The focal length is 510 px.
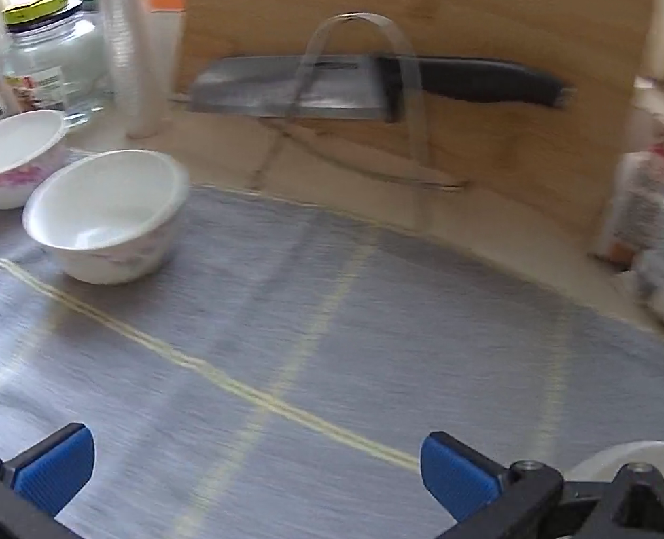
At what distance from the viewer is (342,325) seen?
303 mm

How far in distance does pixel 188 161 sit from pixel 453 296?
25.4cm

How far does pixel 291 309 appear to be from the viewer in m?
0.309

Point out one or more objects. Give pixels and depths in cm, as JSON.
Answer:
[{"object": "grey mat", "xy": [276, 325], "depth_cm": 30.0}]

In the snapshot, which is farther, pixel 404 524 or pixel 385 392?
pixel 385 392

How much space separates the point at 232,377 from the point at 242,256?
0.097 metres

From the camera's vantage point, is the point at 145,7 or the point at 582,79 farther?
the point at 145,7

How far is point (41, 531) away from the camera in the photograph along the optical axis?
0.056 m

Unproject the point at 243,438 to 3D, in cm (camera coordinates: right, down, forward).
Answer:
(-4.4, 8.6, 24.5)

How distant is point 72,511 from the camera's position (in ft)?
0.673

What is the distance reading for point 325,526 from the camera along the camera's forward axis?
0.214 m

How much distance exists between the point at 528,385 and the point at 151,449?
215 millimetres

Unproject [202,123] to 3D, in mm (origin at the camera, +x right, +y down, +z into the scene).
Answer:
(-125, -148, 479)

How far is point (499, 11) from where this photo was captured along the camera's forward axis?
28.3cm

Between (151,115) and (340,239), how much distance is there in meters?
0.242

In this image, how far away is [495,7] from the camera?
28.4cm

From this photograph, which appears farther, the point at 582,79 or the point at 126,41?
the point at 126,41

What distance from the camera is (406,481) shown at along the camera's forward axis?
233 mm
